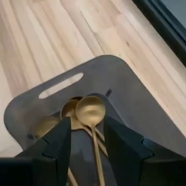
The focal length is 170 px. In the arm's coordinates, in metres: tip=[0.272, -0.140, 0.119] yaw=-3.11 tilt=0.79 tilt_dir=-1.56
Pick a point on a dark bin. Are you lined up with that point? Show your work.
Dark bin: at (152, 119)
Spot straight below the gripper: (79, 147)
Offset right in the picture ≈ 0.111 m
Offset up in the picture ≈ 0.042 m
Picture right, in the arm's axes = (cos(yaw), sin(yaw)) = (cos(-3.11), sin(-3.11)) = (-1.000, -0.032)
Picture up, in the arm's axes = (-sin(yaw), cos(yaw)) = (0.032, -1.000)
Move = offset right × picture right + offset up × picture up = 0.111 × (-1.000, -0.032) + 0.042 × (0.032, -1.000) = (-0.110, -0.046) m
Target = tip + move = (0.272, -0.140) + (-0.110, -0.046) = (0.162, -0.186) m
Length of the move = √((-0.110)² + (-0.046)²) = 0.119 m
Lined up (within 0.02 m)? 0.119 ≥ 0.02, so no
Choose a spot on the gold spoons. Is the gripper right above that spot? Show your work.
Gold spoons: at (90, 109)
Spot straight below the gripper: (79, 147)
Offset right in the picture ≈ 0.014 m
Offset up in the picture ≈ 0.047 m
Picture right, in the arm's axes = (cos(yaw), sin(yaw)) = (cos(-3.11), sin(-3.11)) = (-1.000, -0.032)
Picture up, in the arm's axes = (-sin(yaw), cos(yaw)) = (0.032, -1.000)
Move = offset right × picture right + offset up × picture up = 0.014 × (-1.000, -0.032) + 0.047 × (0.032, -1.000) = (-0.012, -0.047) m
Target = tip + move = (0.272, -0.140) + (-0.012, -0.047) = (0.260, -0.187) m
Length of the move = √((-0.012)² + (-0.047)²) = 0.049 m
Lined up (within 0.02 m)? 0.049 ≥ 0.02, so no
